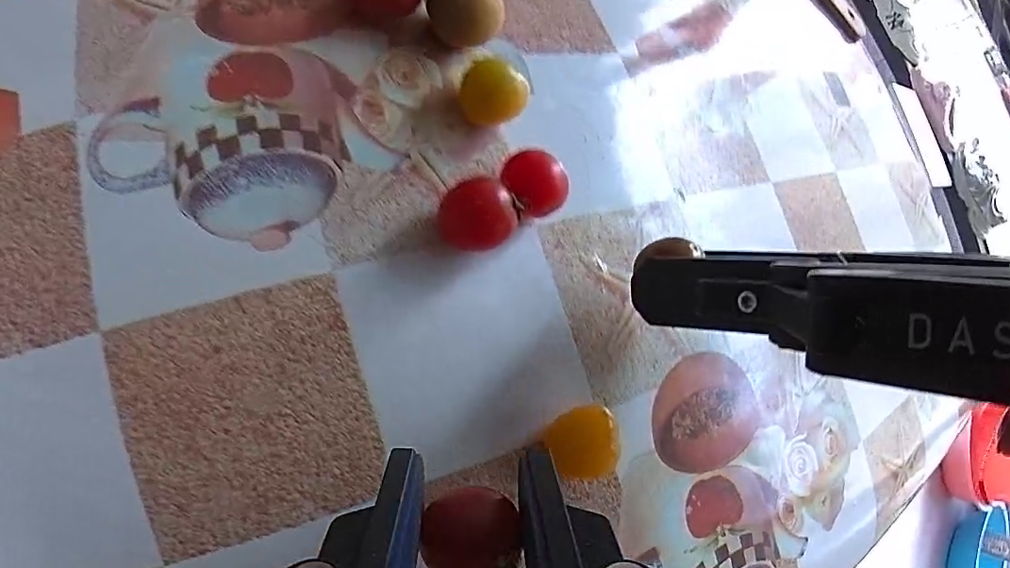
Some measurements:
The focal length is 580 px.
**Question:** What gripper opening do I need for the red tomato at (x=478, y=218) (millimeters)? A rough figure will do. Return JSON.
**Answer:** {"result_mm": 21}

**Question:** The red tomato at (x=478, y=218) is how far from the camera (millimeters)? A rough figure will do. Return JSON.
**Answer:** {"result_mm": 156}

